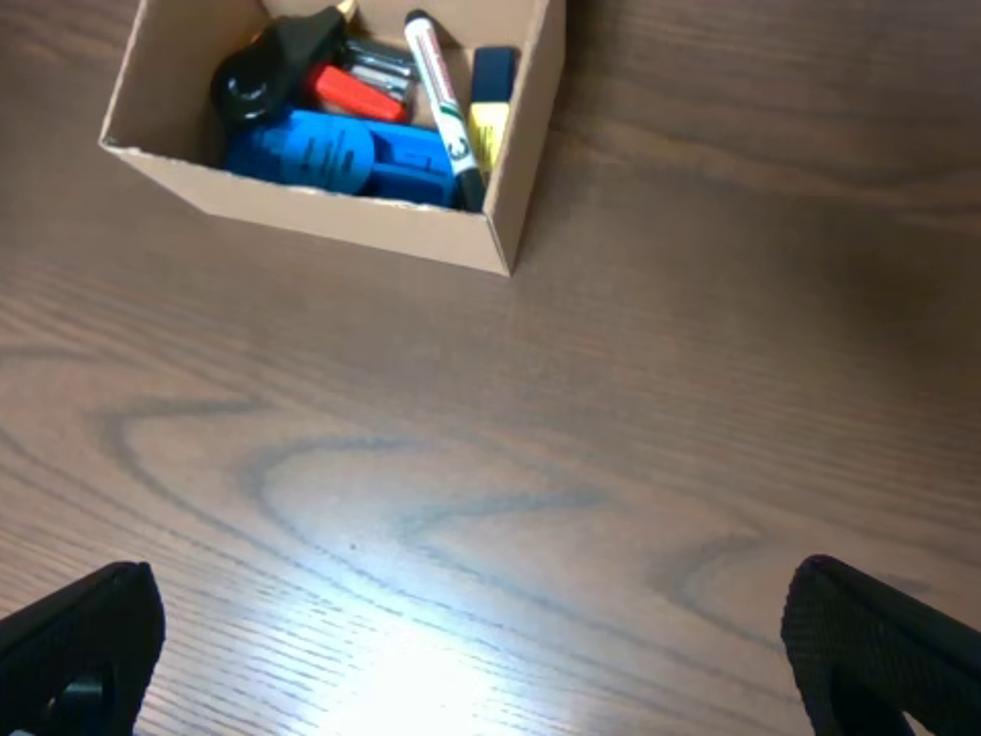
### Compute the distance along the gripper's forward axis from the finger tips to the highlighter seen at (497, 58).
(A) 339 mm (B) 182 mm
A

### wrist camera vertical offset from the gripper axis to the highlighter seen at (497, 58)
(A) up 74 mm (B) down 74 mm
A

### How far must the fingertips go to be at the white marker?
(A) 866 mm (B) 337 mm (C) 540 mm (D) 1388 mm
B

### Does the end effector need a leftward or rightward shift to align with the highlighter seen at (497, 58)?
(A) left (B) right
B

